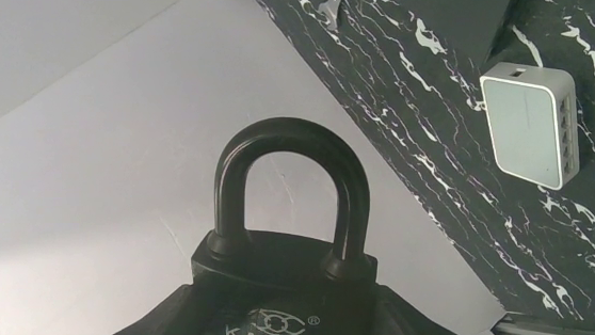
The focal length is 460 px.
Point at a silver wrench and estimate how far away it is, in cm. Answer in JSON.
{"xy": [327, 8], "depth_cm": 54.3}
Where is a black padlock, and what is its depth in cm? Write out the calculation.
Position in the image: (290, 284)
Endpoints: (194, 254), (375, 267)
Size in pixels = √((375 − 194)² + (267 − 254)²) = 181 px
Real size ≈ 5.5 cm
Distance from the camera = focal length × real size / size in pixels = 460 × 5.5 / 181 = 14.0 cm
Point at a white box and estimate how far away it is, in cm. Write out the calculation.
Position in the image: (529, 92)
Endpoints: (489, 128), (576, 123)
Size in pixels = √((576 − 489)² + (128 − 123)²) = 87 px
Real size ≈ 7.0 cm
Distance from the camera = focal length × real size / size in pixels = 460 × 7.0 / 87 = 37.0 cm
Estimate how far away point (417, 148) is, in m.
0.593
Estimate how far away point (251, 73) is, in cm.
75.3
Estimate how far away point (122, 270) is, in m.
0.699
